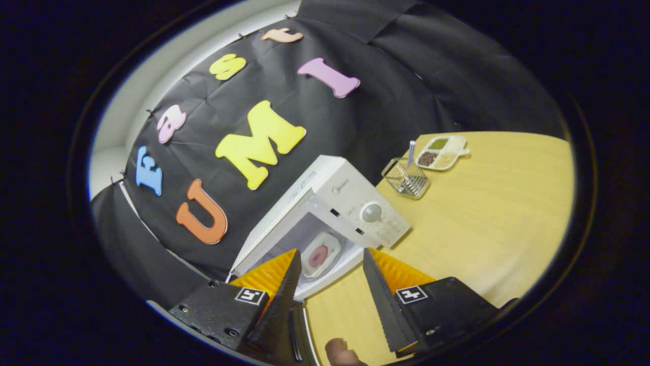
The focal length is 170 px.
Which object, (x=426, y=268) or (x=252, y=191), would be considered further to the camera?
(x=252, y=191)

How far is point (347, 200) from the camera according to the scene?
28.0cm

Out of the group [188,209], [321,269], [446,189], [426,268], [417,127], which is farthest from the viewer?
[417,127]

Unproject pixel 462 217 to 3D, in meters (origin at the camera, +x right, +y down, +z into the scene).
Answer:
(0.270, 0.070, 0.238)

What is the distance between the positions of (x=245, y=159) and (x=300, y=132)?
0.844ft

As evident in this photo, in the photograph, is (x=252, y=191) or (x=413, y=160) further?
(x=252, y=191)

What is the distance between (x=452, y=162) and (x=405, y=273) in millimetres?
393

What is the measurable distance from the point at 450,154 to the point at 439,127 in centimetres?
51.6

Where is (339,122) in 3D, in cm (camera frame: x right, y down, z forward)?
(5.5, -29.8, 63.0)

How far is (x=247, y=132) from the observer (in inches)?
23.60

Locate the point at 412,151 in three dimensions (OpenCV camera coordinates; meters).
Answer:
(0.202, -0.095, 0.344)

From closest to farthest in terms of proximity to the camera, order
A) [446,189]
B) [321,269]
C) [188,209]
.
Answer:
[446,189] < [321,269] < [188,209]

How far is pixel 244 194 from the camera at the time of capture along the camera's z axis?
61.6 cm

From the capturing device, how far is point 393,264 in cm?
10.5

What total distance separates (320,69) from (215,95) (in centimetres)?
53.5

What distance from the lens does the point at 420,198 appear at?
38.3cm

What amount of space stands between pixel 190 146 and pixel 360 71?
0.899m

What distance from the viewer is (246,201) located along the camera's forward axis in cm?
61.7

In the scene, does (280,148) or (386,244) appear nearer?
(386,244)

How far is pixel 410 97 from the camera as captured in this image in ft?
2.080

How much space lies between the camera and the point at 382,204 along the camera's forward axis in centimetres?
29.6

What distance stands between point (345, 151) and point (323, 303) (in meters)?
0.622

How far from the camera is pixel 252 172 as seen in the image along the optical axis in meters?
0.614
